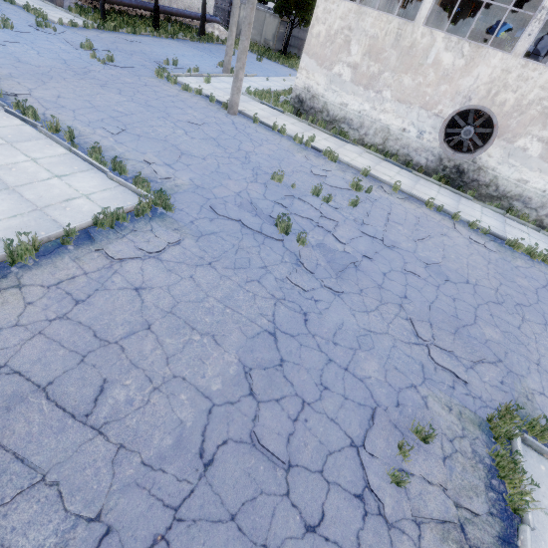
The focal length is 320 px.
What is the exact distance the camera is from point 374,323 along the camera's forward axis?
6.86 metres

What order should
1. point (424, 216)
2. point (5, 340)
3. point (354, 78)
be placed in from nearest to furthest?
1. point (5, 340)
2. point (424, 216)
3. point (354, 78)

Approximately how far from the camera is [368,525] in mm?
4119

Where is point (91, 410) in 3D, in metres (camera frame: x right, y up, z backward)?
(-2.38, -1.76, -4.23)

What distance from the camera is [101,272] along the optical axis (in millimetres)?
5914

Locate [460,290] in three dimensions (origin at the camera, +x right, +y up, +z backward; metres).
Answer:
(5.12, -0.43, -8.75)

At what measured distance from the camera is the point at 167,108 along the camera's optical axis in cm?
1323

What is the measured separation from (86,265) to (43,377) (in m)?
2.25

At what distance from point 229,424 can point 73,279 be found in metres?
3.71

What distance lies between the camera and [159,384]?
15.4 feet

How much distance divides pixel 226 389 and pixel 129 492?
5.53ft

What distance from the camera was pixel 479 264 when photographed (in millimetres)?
10186

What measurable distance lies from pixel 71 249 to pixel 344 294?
5.71 meters

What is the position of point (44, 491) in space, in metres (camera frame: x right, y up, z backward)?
(-2.48, -2.34, -3.54)

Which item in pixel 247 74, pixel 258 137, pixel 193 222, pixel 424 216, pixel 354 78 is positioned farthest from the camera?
pixel 247 74

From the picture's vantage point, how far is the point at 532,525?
452cm

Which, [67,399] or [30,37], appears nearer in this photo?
[67,399]

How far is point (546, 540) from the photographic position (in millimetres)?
4559

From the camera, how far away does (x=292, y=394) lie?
5.15m

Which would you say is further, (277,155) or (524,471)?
(277,155)

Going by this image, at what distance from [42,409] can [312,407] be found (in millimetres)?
3667

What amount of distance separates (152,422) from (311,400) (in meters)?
2.36
